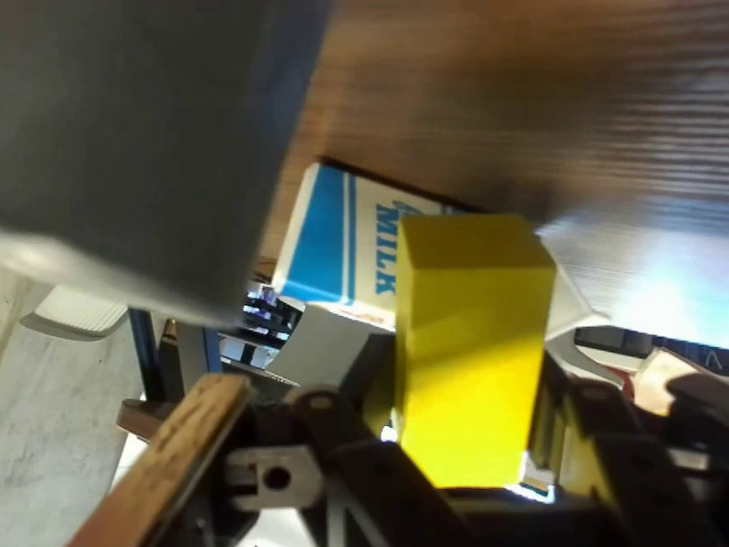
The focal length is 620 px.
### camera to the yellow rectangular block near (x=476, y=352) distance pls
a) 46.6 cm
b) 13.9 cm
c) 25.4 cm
b

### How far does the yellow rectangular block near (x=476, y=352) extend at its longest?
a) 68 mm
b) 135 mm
a

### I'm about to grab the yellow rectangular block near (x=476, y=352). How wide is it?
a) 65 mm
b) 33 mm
b

